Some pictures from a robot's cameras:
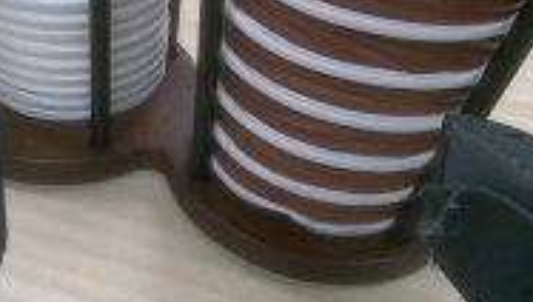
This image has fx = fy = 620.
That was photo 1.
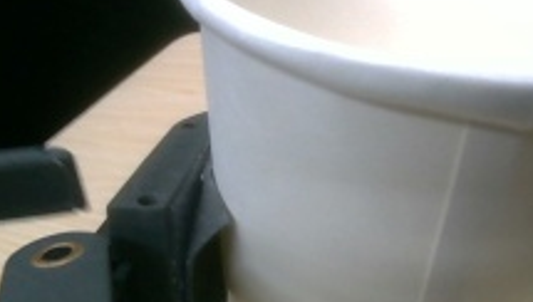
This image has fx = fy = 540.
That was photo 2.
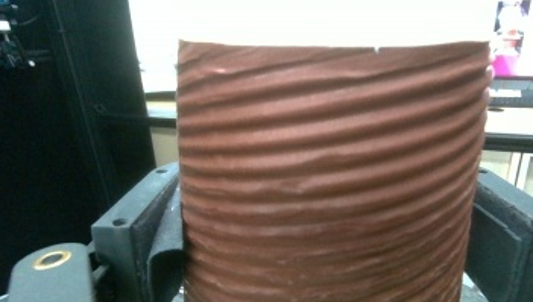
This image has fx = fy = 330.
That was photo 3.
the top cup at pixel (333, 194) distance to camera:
54 mm
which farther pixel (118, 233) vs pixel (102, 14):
pixel (102, 14)
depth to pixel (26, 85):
1197 mm
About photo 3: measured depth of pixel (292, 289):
60 mm
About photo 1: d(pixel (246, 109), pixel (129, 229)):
58 mm
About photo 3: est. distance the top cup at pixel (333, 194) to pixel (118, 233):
40 mm
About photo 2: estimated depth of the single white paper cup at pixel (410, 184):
53 mm
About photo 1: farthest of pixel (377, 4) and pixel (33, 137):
pixel (33, 137)
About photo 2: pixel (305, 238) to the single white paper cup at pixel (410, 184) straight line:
16 mm
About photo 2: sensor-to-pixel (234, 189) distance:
70 mm
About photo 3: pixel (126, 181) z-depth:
1391 mm
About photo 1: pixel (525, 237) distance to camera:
85 mm
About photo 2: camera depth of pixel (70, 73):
1353 mm
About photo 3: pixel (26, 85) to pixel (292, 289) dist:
1434 mm
